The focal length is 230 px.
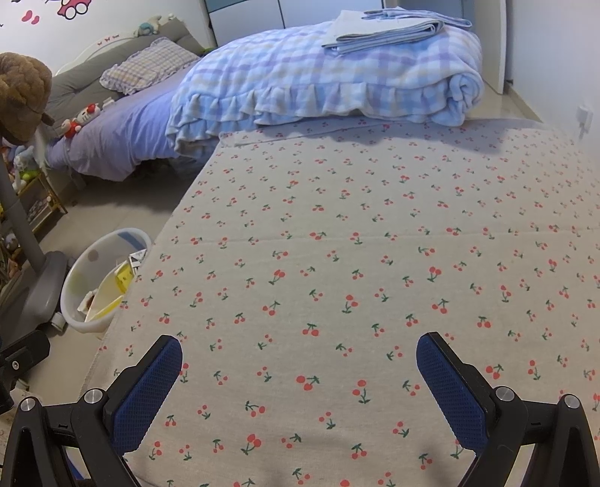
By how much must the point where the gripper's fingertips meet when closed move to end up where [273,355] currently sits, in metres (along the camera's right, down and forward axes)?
(-0.023, 0.053, 0.080)

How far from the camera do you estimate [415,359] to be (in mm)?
182

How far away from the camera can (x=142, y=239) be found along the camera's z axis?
359 mm

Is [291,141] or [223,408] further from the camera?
[291,141]

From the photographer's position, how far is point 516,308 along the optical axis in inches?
7.12

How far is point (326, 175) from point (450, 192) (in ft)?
0.559

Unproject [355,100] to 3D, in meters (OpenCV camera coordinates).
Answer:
(0.090, -0.239, 0.370)

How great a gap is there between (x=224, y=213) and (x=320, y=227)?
134 mm

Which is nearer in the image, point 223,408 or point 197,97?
point 223,408

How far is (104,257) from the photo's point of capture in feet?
1.286

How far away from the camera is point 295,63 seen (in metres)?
0.398

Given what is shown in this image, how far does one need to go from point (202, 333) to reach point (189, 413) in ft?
0.262

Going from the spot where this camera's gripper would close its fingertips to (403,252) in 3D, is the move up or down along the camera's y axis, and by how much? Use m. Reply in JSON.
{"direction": "up", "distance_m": 0.033}

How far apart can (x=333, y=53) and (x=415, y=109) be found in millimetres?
174

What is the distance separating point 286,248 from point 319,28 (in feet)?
1.638

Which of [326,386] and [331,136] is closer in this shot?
[326,386]

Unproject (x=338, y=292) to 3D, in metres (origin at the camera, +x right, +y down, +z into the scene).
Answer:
(0.035, 0.039, 0.236)

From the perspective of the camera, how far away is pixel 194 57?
1.357 meters

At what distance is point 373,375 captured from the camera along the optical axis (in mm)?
181

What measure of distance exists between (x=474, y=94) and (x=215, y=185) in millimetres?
446

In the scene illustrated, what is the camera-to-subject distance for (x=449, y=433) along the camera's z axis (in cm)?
13.6

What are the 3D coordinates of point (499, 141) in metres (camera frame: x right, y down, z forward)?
(0.361, -0.196, 0.348)

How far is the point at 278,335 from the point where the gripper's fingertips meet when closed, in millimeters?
101

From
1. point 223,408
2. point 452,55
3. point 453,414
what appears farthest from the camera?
point 452,55

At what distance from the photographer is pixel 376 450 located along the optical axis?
14.2cm

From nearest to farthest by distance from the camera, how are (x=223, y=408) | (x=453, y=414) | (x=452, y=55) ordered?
(x=453, y=414), (x=223, y=408), (x=452, y=55)

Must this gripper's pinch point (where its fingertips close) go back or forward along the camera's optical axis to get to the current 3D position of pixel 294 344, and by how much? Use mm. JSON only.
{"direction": "forward", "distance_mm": 85}
